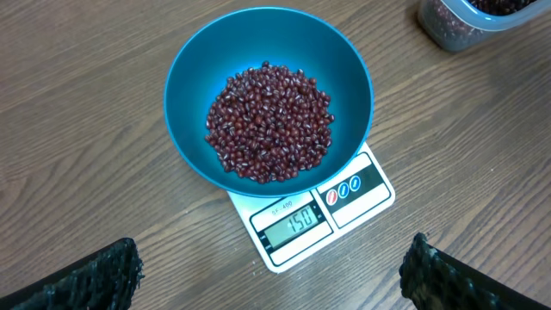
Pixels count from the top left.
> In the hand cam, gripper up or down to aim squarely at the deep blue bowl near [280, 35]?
up
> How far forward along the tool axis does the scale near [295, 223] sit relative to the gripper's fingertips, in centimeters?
15.1 cm
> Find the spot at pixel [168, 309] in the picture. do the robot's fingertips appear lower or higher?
higher
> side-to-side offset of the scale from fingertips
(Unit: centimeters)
2.0 cm to the right
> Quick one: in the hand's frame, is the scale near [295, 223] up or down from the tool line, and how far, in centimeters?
11.1 cm down
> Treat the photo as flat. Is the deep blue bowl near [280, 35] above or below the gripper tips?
above
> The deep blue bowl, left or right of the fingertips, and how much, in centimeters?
0.4 cm to the right
